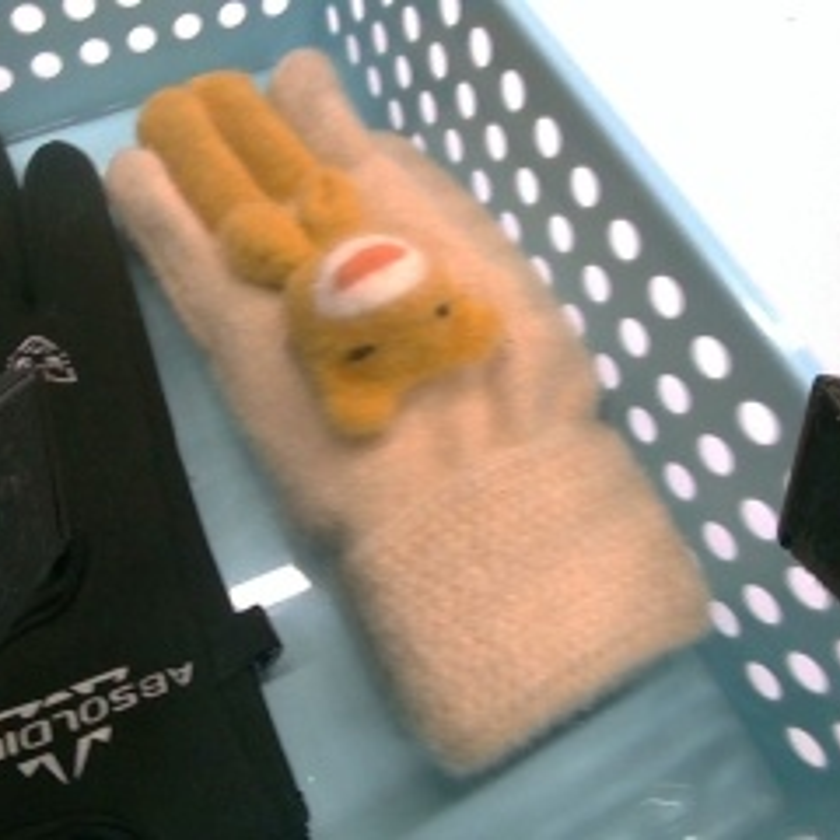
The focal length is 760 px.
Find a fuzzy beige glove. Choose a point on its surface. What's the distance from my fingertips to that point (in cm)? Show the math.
Where the fingertips would meet: pixel (442, 433), depth ≈ 11.2 cm
Fuzzy beige glove: pixel (526, 586), depth ≈ 15.1 cm
Ahead = object depth - fingertip depth = 15.1 - 11.2 = 3.9 cm
Right of the fingertips ≈ 2.0 cm
Down from the fingertips ≈ 3.1 cm
Straight-line distance = sqrt(ahead^2 + right^2 + down^2) = sqrt(3.9^2 + 2.0^2 + 3.1^2) = 5.4 cm
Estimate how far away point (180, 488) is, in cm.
18.1
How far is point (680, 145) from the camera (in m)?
0.262
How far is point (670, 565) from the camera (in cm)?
16.3
